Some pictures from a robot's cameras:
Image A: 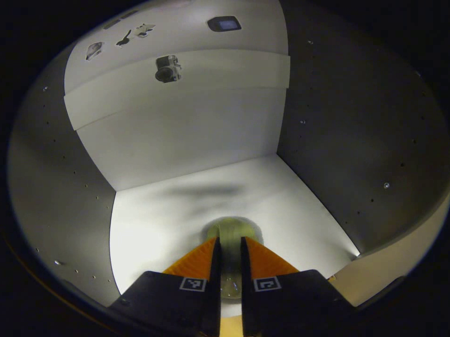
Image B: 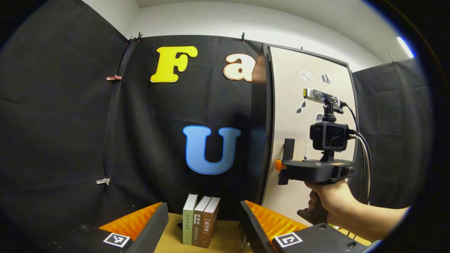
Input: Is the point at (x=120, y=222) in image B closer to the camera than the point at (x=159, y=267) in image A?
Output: Yep.
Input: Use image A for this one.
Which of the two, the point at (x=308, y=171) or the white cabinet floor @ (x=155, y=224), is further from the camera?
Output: The point at (x=308, y=171).
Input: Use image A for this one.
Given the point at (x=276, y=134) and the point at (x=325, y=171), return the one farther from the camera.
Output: The point at (x=276, y=134).
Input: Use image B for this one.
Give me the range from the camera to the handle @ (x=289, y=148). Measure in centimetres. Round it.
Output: About 41 centimetres.
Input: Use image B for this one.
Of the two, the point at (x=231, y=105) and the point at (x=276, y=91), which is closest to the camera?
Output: The point at (x=276, y=91).
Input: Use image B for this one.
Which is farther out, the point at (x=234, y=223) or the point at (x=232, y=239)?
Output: The point at (x=234, y=223).
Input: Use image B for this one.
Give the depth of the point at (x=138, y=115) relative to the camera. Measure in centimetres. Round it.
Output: About 77 centimetres.
